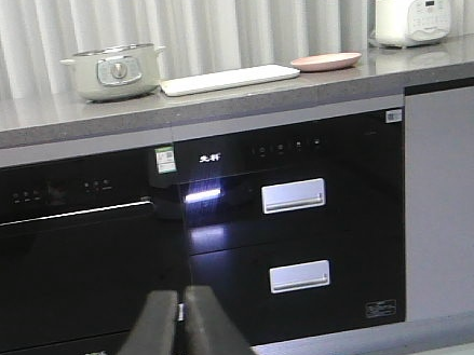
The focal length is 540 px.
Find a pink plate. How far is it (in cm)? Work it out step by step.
Location: (324, 62)
Opposite edges: (293, 65), (358, 59)
Apparent span = sqrt((358 - 293)**2 + (65 - 59)**2) = 65 px
Real span ~ 17.4 cm
Distance from the camera = focal length * real span / apparent span = 540 * 17.4 / 65 = 144.6 cm
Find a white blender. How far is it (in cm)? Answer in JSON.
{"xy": [412, 4], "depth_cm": 166.2}
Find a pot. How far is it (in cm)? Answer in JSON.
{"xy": [122, 71], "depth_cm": 153.4}
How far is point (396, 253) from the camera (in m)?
1.466
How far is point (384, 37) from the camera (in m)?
1.780
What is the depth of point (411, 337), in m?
1.564
